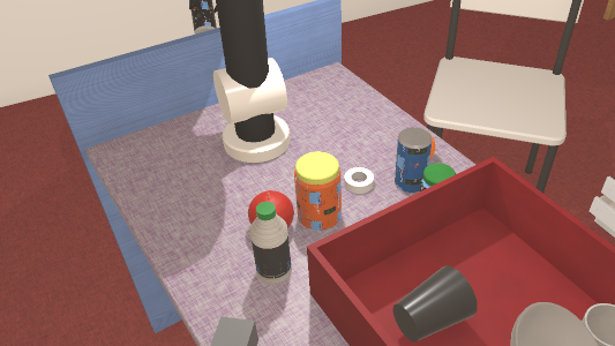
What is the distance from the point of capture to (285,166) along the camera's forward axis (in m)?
1.202

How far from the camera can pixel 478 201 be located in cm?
105.0

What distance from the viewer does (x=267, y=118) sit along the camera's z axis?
118.8cm

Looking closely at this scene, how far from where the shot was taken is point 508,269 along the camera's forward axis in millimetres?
955

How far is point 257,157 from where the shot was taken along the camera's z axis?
3.941ft

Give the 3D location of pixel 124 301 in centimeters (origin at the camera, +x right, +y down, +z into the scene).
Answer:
(-57.3, 40.8, 183.2)

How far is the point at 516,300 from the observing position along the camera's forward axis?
0.904 m

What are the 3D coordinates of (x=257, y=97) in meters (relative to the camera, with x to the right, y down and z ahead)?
(-0.095, -0.149, 1.132)

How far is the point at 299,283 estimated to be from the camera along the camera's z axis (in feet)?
3.164

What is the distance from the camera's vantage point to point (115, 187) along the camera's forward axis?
117.7 cm

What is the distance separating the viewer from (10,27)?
8.301 ft

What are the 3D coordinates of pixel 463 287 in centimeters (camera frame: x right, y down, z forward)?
(23.7, 17.5, 82.9)
